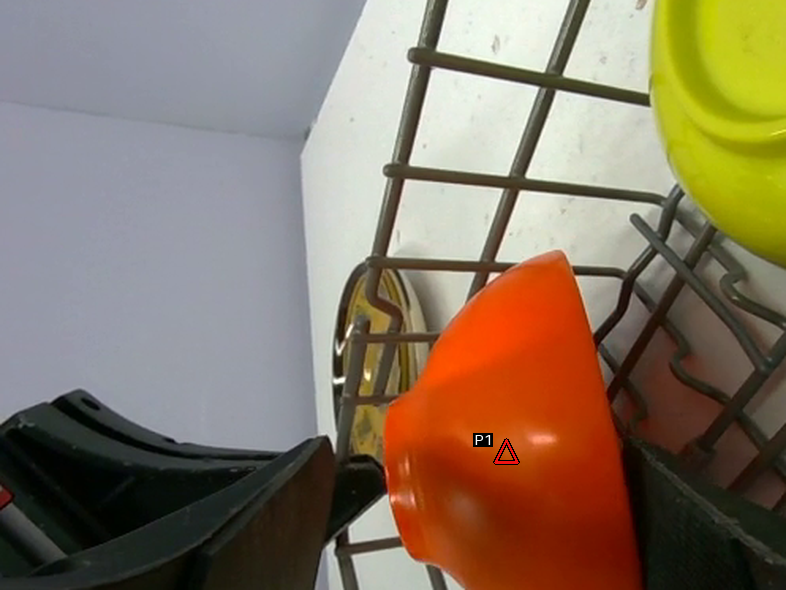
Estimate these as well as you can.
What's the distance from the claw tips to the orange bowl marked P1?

About 2.3 centimetres

